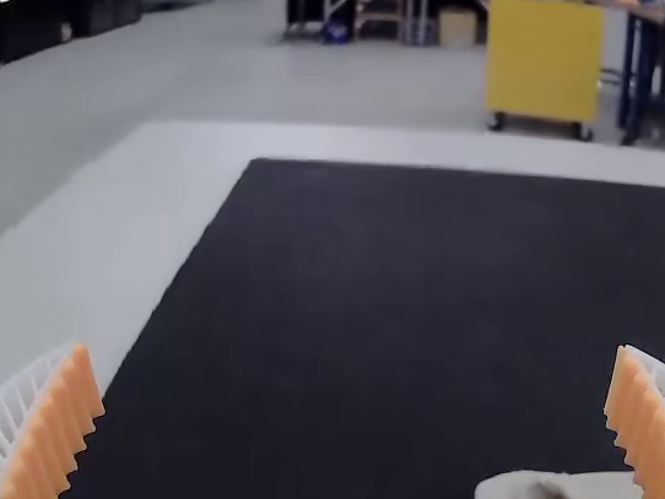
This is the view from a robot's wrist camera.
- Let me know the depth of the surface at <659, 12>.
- Approximately 332.9 cm
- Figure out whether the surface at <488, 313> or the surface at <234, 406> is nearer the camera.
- The surface at <234, 406>
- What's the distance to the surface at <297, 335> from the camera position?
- Approximately 51.4 cm
